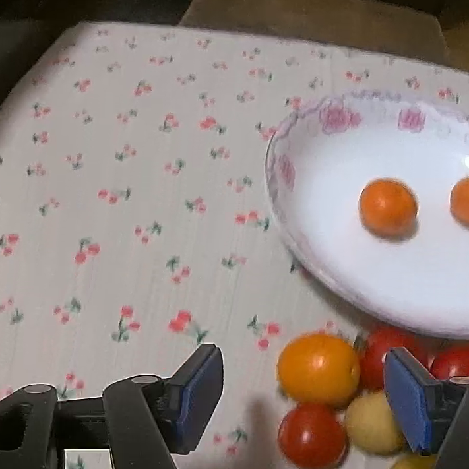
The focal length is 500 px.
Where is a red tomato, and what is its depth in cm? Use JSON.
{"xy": [313, 442], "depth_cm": 18.7}
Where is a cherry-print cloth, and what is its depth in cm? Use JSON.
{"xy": [101, 234], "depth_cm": 25.0}
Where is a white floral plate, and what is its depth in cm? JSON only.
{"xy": [445, 281], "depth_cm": 26.9}
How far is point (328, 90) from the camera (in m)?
0.377
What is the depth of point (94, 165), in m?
0.279
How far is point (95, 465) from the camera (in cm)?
17.9
